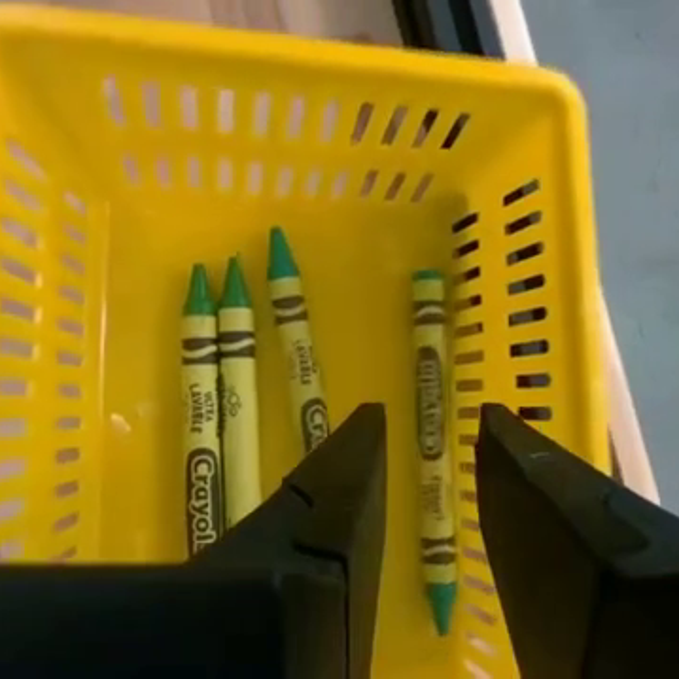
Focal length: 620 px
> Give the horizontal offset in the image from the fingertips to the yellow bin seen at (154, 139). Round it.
For the yellow bin: 0.06 m left.
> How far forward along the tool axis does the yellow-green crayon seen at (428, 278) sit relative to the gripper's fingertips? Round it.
0.06 m along the approach axis.
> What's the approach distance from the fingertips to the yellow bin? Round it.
Around 0.04 m to go.
